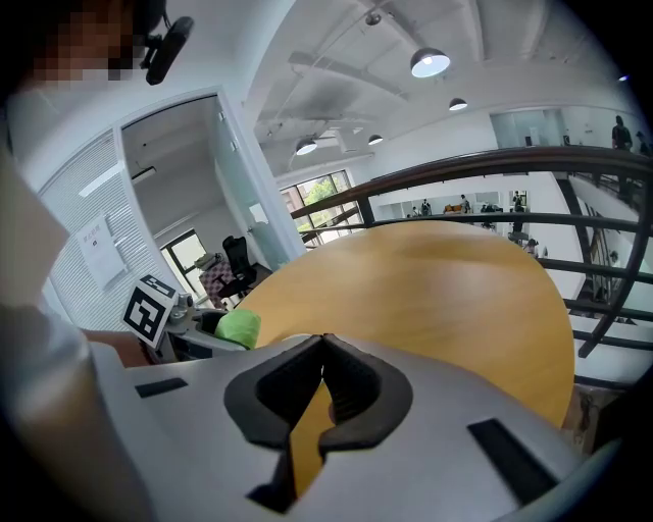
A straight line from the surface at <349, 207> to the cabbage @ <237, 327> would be 6.31 m long.
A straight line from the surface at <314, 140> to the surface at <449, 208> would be 4.98 m long.
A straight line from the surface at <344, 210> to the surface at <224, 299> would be 5.04 m long.
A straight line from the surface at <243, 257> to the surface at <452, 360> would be 2.51 m long.
